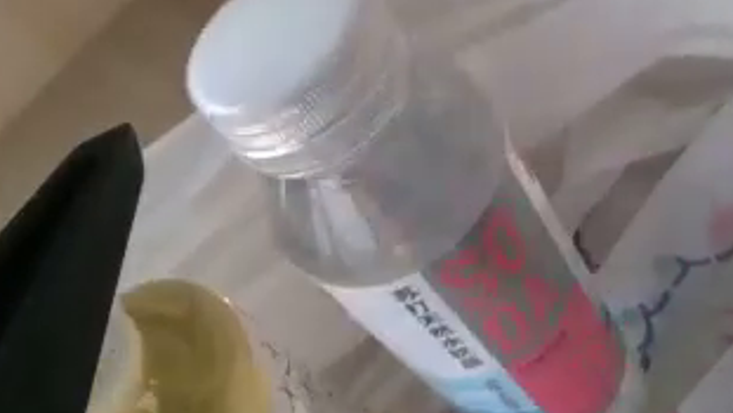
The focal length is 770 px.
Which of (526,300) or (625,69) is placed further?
(625,69)

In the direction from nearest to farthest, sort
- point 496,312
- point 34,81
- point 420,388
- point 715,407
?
point 496,312
point 715,407
point 420,388
point 34,81

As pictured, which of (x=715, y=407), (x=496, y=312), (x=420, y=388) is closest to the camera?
(x=496, y=312)

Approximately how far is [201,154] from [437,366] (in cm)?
9.8

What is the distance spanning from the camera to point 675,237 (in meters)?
0.29

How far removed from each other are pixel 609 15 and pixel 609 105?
58mm

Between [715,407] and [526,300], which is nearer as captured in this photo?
[526,300]

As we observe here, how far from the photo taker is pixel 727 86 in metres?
0.30

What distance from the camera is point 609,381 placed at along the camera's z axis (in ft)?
0.82

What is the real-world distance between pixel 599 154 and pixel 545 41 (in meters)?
0.06

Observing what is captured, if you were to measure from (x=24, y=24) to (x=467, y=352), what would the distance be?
1.561 feet

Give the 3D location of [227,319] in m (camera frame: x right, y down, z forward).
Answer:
(-0.033, 0.027, 0.184)

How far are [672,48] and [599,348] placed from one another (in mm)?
125

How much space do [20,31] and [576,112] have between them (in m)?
0.42

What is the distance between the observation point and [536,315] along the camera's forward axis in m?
0.21

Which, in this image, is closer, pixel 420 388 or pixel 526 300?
pixel 526 300

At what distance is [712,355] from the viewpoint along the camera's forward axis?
0.26 meters

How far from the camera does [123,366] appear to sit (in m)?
0.16

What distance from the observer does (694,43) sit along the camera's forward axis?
0.28 meters

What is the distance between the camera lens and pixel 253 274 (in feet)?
0.89

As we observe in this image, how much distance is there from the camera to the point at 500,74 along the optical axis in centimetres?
29.0

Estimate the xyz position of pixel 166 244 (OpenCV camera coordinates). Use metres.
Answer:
(-0.062, 0.012, 0.240)

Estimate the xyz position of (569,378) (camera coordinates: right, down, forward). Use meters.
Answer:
(0.061, 0.052, 0.232)
